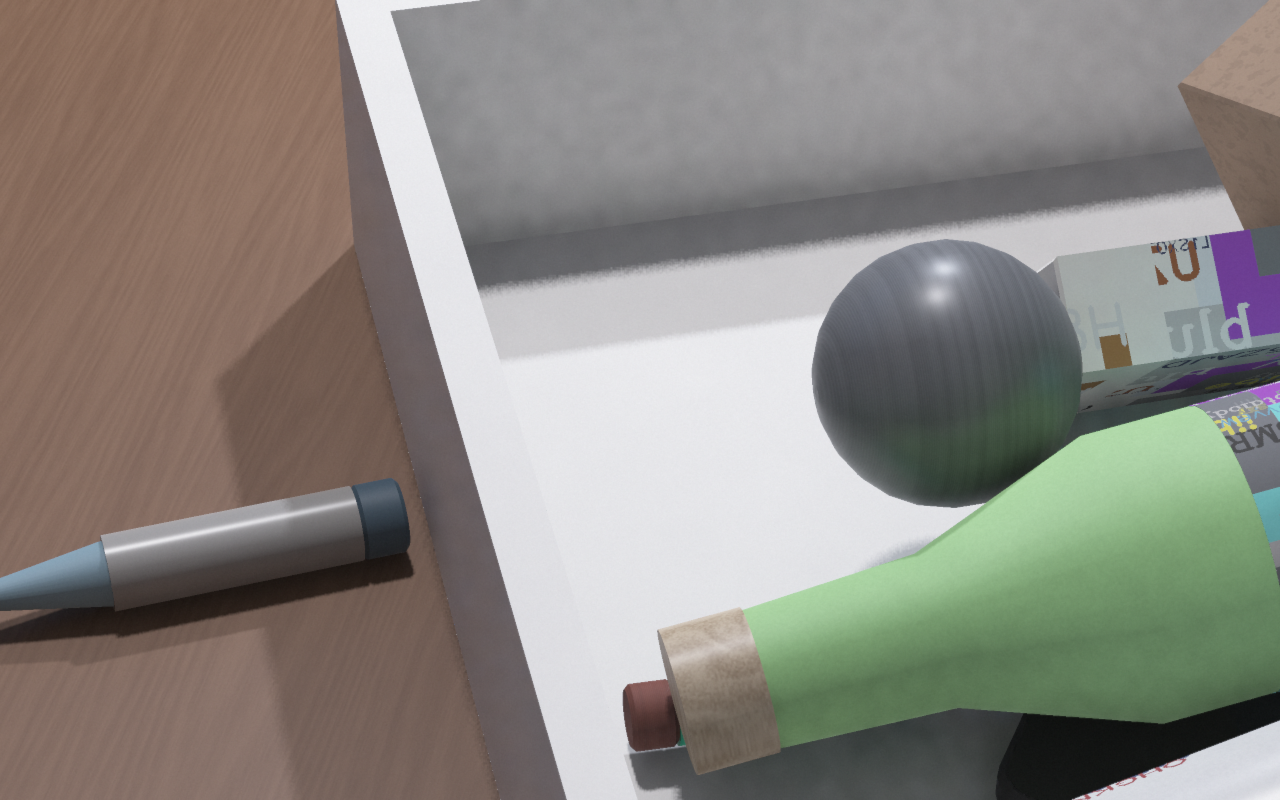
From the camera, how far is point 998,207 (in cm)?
76.3

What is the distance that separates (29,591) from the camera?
0.635m

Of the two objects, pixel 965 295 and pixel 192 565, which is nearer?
pixel 965 295

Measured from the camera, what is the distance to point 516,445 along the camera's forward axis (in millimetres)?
574

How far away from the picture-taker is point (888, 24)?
0.737 m

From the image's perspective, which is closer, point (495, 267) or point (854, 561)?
point (854, 561)

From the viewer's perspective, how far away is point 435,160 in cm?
65.2

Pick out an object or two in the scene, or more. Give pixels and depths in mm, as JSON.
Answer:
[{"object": "ball", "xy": [946, 373], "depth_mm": 589}]

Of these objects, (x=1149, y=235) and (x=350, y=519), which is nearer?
(x=350, y=519)

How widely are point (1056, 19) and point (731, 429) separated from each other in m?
0.146

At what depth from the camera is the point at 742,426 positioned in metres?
0.692

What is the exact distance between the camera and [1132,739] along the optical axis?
600 mm

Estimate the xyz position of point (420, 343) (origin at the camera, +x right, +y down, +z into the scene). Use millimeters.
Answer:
(-47, -12, 628)

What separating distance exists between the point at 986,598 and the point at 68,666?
203mm

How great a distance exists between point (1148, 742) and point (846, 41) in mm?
219

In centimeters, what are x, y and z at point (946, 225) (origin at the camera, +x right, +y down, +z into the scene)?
(7.9, -4.5, 75.6)

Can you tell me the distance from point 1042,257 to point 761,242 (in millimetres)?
72

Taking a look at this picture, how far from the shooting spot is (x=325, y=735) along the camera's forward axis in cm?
61.7
